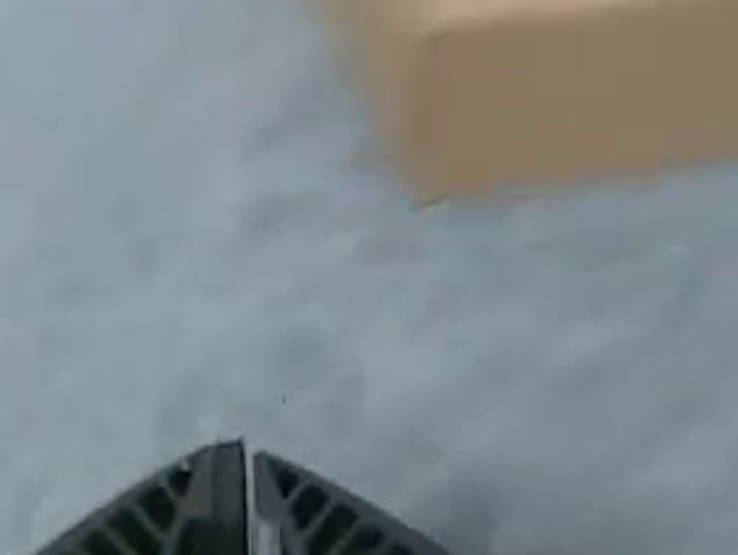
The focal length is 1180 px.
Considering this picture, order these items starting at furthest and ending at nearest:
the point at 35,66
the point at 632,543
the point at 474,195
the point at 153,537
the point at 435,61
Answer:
the point at 35,66 → the point at 474,195 → the point at 435,61 → the point at 632,543 → the point at 153,537

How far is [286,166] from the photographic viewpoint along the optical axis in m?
0.319

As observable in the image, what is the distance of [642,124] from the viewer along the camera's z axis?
0.330m

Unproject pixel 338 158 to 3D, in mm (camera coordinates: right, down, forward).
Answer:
(-8, -33, 323)

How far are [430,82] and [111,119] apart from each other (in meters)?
0.093

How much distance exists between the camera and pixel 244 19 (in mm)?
362

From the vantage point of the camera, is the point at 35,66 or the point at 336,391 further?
the point at 35,66

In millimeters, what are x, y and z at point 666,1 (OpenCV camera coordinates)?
(73, -68, 296)

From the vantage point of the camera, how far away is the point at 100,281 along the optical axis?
11.31 inches

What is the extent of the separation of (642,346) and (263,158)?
112mm

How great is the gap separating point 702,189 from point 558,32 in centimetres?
6.3

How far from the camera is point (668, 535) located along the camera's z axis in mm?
252

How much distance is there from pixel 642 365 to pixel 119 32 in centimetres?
18.4

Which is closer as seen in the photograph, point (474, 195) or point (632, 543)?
point (632, 543)

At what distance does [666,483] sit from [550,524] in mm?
29

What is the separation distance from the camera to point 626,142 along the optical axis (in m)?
0.333

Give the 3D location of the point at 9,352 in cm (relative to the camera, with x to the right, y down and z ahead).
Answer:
(-8.4, 1.7, 27.1)

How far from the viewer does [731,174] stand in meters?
0.327

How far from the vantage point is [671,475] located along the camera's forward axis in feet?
0.857

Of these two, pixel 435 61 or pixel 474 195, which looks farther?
pixel 474 195

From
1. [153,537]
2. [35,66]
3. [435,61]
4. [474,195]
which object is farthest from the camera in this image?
[35,66]

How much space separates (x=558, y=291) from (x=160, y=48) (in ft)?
0.468

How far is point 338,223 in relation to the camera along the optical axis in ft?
1.004
